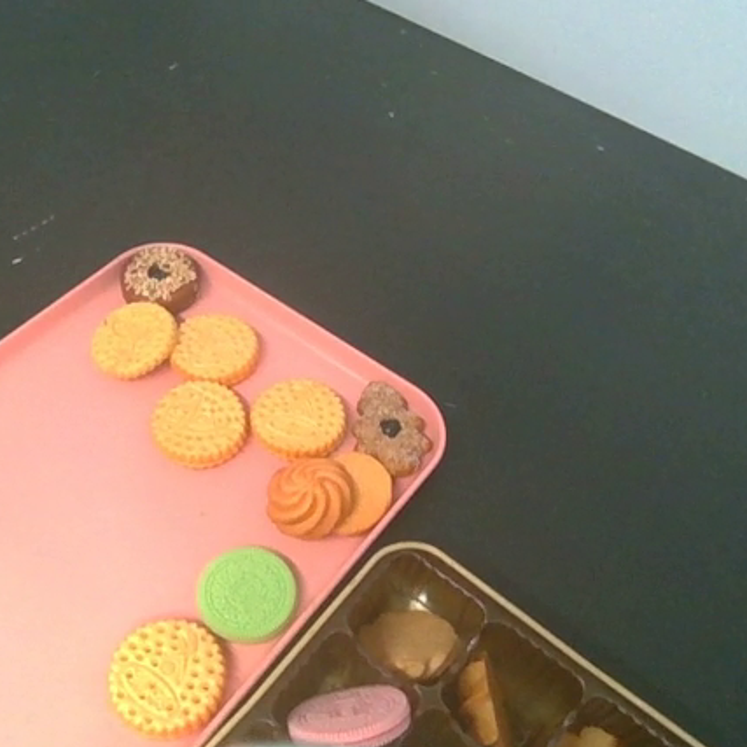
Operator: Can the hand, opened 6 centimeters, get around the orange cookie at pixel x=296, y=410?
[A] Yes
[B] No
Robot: A
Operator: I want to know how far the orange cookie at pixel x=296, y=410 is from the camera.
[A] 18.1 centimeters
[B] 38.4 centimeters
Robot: B
